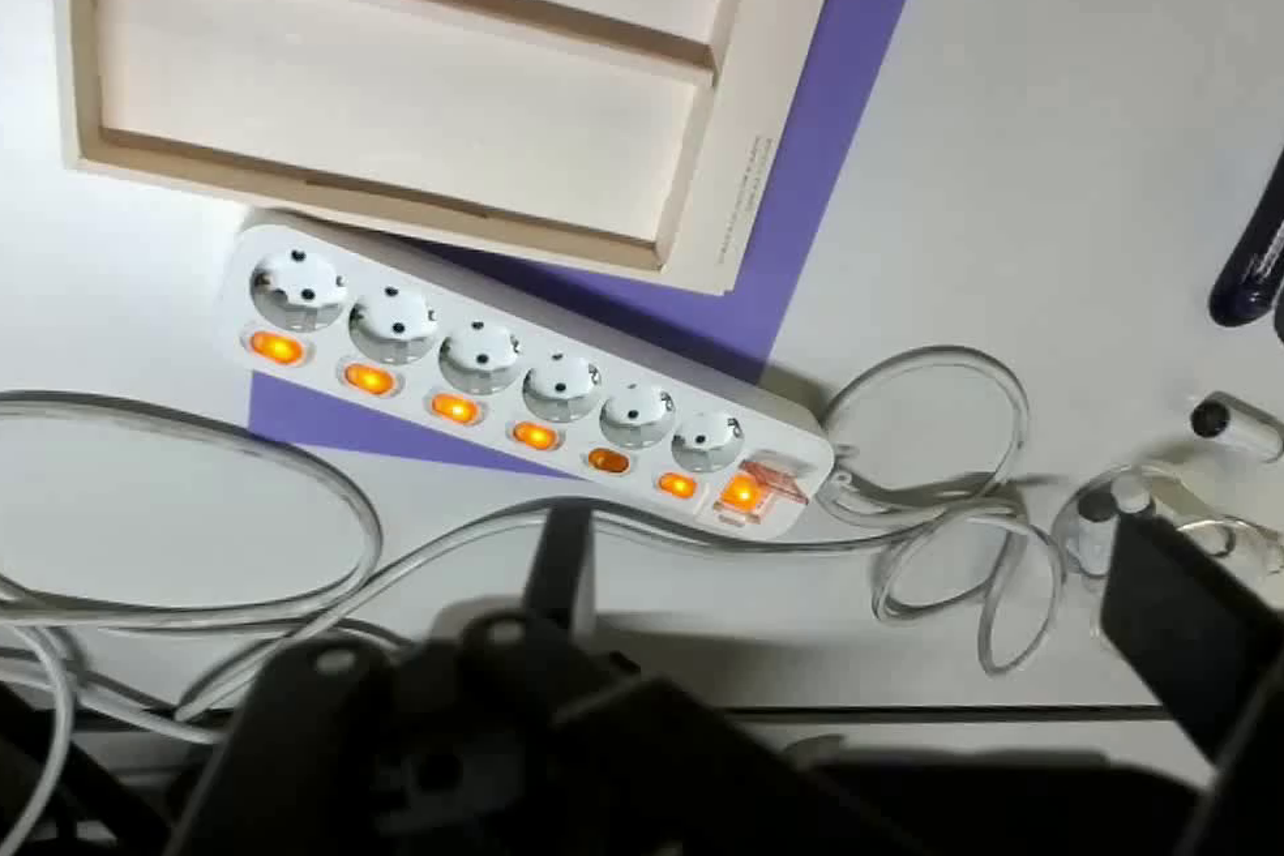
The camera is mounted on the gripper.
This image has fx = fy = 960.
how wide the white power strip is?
I'd say 3.2 inches.
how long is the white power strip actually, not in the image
Probably 12.6 inches.
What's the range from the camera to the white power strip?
Roughly 17.7 inches.
